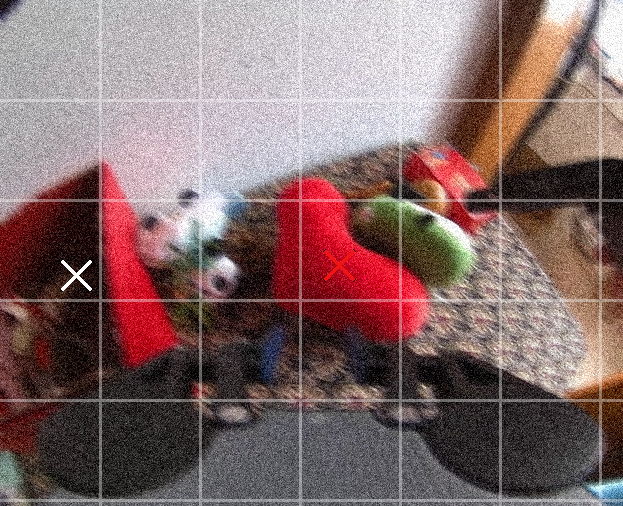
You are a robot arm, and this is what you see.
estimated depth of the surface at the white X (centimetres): 26.2
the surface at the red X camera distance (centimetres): 24.7
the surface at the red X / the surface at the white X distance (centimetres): 32.0
